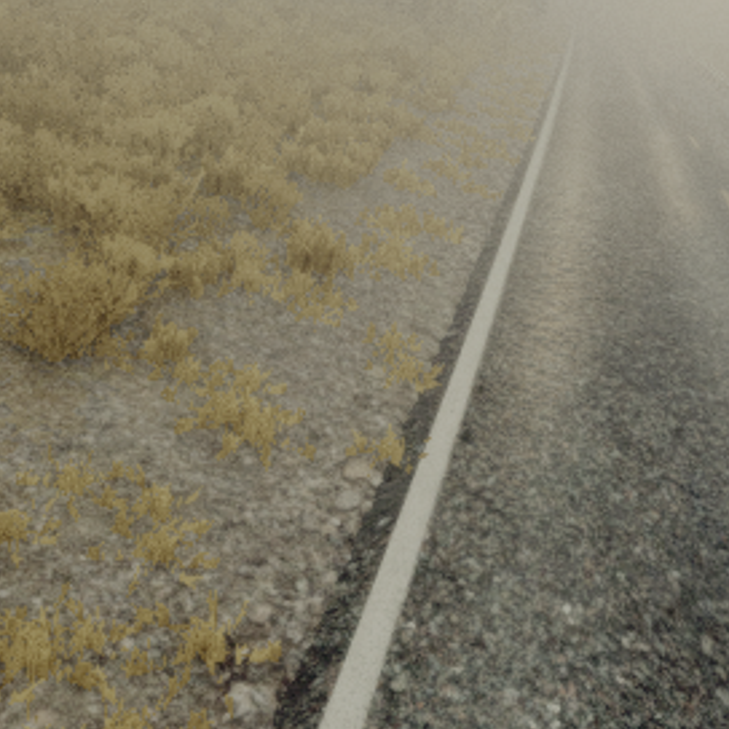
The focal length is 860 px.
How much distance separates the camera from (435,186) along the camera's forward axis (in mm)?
11173

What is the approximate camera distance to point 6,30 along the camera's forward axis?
408 inches

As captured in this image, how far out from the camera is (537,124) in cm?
1658

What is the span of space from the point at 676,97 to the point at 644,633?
26.8m

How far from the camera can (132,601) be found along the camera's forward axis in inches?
173

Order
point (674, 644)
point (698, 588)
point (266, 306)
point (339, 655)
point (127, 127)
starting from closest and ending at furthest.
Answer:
1. point (339, 655)
2. point (674, 644)
3. point (698, 588)
4. point (266, 306)
5. point (127, 127)

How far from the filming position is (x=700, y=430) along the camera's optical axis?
21.8 ft

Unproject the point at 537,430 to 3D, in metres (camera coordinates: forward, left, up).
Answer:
(6.14, -1.25, -0.44)

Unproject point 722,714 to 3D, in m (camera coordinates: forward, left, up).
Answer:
(4.24, -1.74, -1.65)

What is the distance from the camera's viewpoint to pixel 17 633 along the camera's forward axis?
12.9 ft

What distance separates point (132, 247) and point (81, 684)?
312cm

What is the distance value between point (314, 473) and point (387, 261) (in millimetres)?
3334

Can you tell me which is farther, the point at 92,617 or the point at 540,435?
the point at 540,435

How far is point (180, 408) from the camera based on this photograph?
569 cm

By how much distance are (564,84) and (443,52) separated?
5.56 meters

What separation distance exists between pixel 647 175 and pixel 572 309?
758 cm

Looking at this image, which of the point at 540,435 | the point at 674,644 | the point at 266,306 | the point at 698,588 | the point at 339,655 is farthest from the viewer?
the point at 266,306

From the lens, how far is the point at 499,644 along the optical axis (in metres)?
4.37

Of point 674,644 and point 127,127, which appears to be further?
point 127,127

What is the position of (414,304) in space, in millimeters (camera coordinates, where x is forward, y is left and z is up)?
(7803, -479, 575)

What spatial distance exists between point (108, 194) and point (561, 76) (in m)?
19.9

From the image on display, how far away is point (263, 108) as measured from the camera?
10819 mm

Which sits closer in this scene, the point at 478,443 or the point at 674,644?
the point at 674,644
